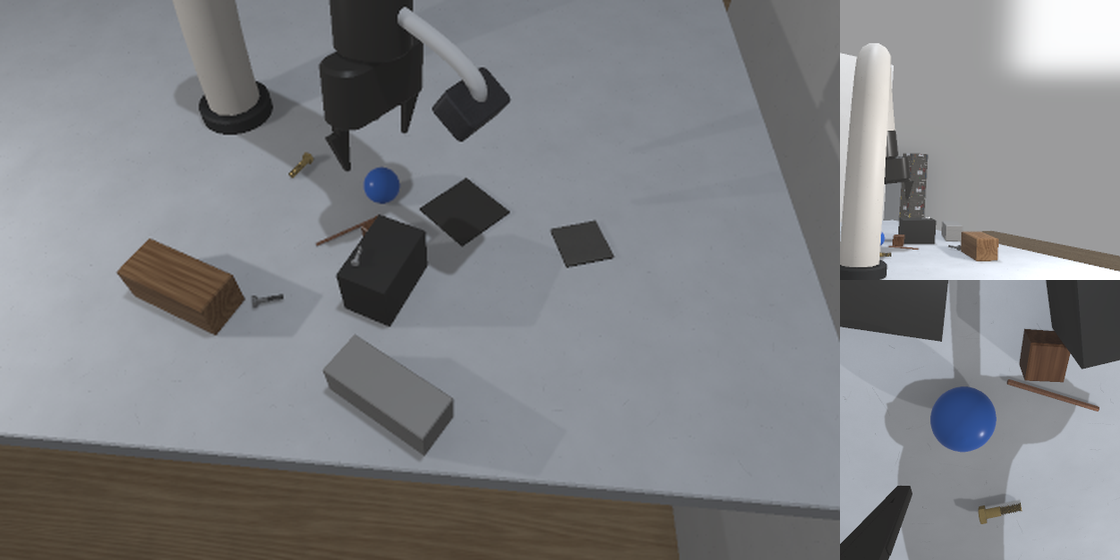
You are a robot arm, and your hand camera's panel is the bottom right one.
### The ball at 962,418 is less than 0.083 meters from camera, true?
No.

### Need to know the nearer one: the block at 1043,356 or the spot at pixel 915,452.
The block at 1043,356.

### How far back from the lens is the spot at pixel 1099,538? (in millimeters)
314 millimeters.

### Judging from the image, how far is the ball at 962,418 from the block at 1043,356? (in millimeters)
56 millimeters.

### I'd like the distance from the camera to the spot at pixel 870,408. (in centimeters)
20.8 centimeters.

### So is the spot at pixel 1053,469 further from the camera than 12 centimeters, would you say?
Yes.

